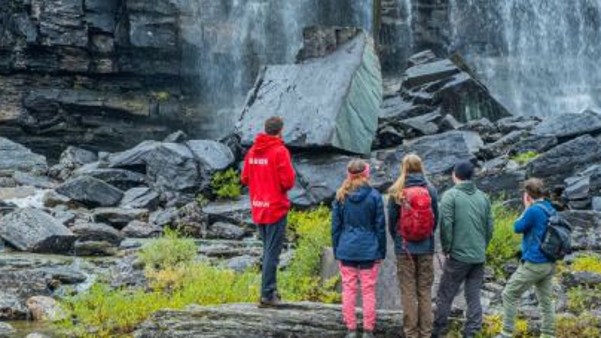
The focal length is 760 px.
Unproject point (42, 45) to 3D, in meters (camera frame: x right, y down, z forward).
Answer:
(-11.74, -5.62, 33.73)

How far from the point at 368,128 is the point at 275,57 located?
12.1 meters

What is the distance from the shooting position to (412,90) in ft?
88.8

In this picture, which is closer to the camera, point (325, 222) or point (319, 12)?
point (325, 222)

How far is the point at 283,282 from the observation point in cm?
1241

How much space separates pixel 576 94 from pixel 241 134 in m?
15.8

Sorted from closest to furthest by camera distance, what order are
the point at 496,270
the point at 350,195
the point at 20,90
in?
the point at 350,195 < the point at 496,270 < the point at 20,90

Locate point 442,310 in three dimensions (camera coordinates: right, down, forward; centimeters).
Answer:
(153, 152, 837)

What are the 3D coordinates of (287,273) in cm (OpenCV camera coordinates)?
(-23, 176, 1300)

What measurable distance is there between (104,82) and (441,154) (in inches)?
758

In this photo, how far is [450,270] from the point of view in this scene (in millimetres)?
8400

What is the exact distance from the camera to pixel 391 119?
2516cm

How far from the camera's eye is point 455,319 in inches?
376

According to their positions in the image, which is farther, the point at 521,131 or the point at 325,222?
the point at 521,131

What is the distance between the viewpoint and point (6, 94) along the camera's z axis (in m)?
35.4

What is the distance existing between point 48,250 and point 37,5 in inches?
716

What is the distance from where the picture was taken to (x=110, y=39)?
33.3 metres

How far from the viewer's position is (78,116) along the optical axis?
1405 inches

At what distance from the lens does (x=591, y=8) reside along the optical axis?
102 ft

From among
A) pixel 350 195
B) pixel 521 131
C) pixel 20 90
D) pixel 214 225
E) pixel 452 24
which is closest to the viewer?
pixel 350 195

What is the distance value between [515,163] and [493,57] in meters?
11.6

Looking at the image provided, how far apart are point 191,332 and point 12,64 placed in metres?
30.4

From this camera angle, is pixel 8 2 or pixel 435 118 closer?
pixel 435 118
